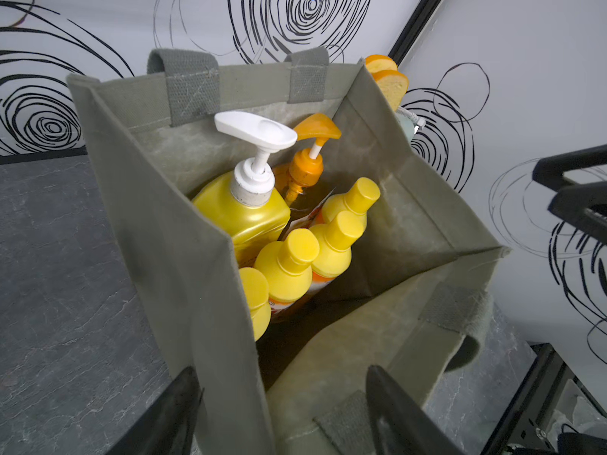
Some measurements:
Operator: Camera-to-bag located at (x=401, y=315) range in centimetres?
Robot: 20.0 cm
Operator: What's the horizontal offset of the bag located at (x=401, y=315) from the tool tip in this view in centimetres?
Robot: right: 9.4 cm
